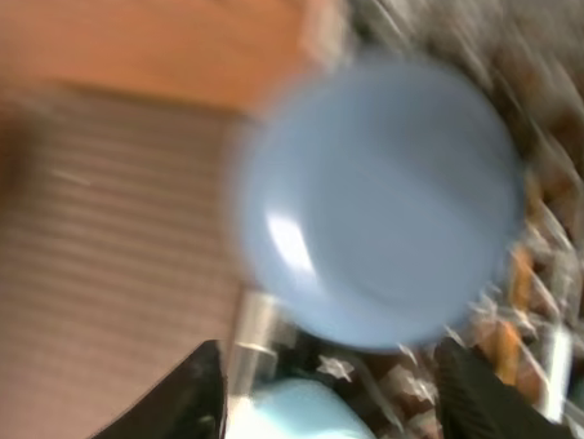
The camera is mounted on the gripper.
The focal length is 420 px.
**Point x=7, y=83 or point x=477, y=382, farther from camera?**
point x=7, y=83

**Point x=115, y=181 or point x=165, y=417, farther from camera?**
point x=115, y=181

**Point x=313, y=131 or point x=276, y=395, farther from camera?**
point x=276, y=395

